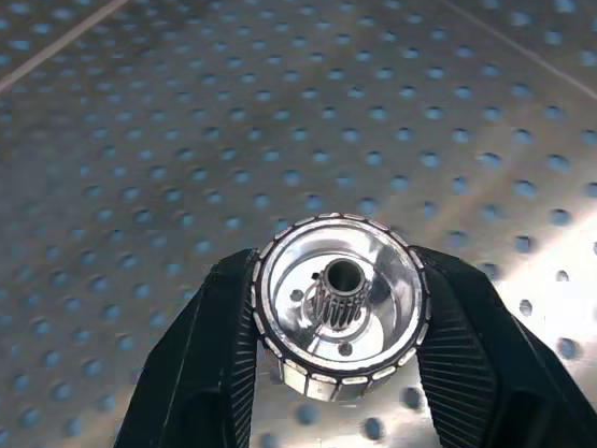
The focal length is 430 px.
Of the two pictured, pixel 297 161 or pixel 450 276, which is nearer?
pixel 450 276

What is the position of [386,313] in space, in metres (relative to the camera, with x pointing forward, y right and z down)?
(0.087, 0.018, 0.018)

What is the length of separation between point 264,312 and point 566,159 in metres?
0.143

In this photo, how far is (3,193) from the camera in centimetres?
23.3

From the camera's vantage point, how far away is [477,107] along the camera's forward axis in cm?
18.5

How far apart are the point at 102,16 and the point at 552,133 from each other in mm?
269

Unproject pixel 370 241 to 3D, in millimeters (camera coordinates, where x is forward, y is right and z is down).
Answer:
(91, 15, 4)

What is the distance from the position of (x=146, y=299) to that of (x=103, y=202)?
0.200ft

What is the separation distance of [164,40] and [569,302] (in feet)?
0.800

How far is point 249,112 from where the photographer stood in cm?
21.3

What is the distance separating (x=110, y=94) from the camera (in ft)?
0.799

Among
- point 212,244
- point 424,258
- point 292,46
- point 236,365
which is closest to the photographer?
point 236,365

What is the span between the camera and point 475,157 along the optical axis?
17.6 cm

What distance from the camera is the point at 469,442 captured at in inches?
2.73

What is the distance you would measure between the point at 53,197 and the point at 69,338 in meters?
0.080

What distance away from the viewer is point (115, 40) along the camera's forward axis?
26.0 cm

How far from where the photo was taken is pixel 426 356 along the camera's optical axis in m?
0.087

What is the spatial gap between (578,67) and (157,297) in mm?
201

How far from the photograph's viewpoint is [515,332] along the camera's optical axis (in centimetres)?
6.8

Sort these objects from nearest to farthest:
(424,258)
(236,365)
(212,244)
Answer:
(236,365)
(424,258)
(212,244)

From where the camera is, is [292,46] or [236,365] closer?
[236,365]

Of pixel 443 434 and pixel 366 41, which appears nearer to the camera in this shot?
pixel 443 434

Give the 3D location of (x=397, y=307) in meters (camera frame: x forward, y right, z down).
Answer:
(0.086, 0.020, 0.017)
